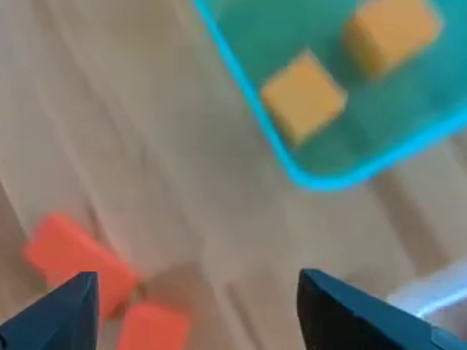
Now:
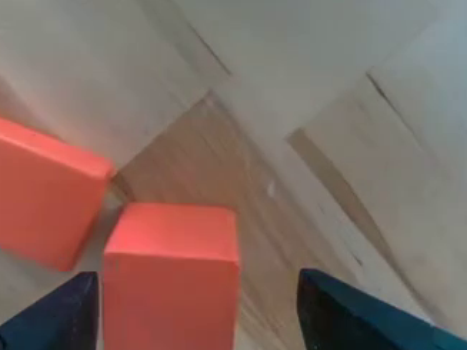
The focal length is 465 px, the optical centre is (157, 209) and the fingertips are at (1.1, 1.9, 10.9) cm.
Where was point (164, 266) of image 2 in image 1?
[152, 323]
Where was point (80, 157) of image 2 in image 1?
[126, 269]
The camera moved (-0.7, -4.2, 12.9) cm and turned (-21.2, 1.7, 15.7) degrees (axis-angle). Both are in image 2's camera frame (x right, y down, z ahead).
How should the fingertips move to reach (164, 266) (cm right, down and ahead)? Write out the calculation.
Match in image 1: (152, 323)
Lens distortion: small
Without the rotation = (152, 323) rotated by (21.2, -1.7, -15.7) degrees = (145, 150)
Shift in y = 150 - 266 = -116 px
Pixels from centre = 150 - 209 = -59 px
Depth = (focal length · move down - pixels from centre · move ahead) / shift = (465 · (-4.2) - (-59) · 12.9) / (-116) = (-1953 - (-761.1)) / (-116) = -1191.9 / (-116) = 10.3 cm
Right of the camera = (x - centre x) · depth / focal length = (164 - 157) · 10.3 / 465 = 0.2 cm
Down from the camera = (y - centre y) · depth / focal length = (266 - 209) · 10.3 / 465 = 1.3 cm
From the fingertips = (right, down, depth) - fingertips = (0.2, 1.3, 10.3) - (1.1, 1.9, 10.9) = (-0.9, -0.6, -0.6) cm
Would closing now pinch that exact spot? yes
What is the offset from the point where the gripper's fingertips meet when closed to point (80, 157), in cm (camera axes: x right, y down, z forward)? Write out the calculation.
Match in image 1: (126, 269)
Lens distortion: small
Without the rotation = (126, 269) rotated by (21.2, -1.7, -15.7) degrees = (105, 105)
Shift in y = 105 - 157 = -52 px
Pixels from centre = 105 - 209 = -104 px
Depth = (focal length · move down - pixels from centre · move ahead) / shift = (465 · (-4.2) - (-104) · 12.9) / (-52) = (-1953 - (-1341.6)) / (-52) = -611.4 / (-52) = 11.8 cm
Right of the camera = (x - centre x) · depth / focal length = (80 - 157) · 11.8 / 465 = -2.0 cm
Down from the camera = (y - centre y) · depth / focal length = (157 - 209) · 11.8 / 465 = -1.3 cm
From the fingertips = (right, down, depth) - fingertips = (-2.0, -1.3, 11.8) - (1.1, 1.9, 10.9) = (-3.1, -3.2, 0.9) cm
Would closing now pinch that exact spot? no
